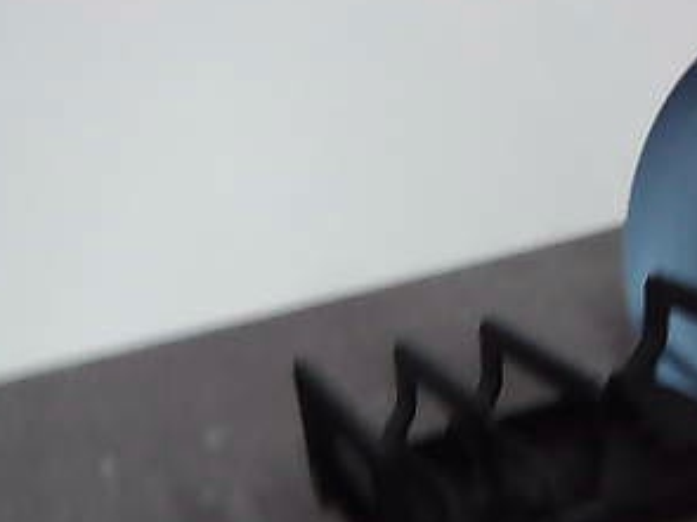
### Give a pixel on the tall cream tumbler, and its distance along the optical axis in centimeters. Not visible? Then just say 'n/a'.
n/a

### Could you estimate how far the surface at (355, 220) is from the camera? Tell me briefly.
Estimated at 85.3 cm.

### Give me the direct distance from the plate rack at (556, 466) to the surface at (107, 197). Answer in a sentence. Not visible? Then just say 'n/a'.
That's roughly 40.5 cm.

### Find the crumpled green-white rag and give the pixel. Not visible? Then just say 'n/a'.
n/a

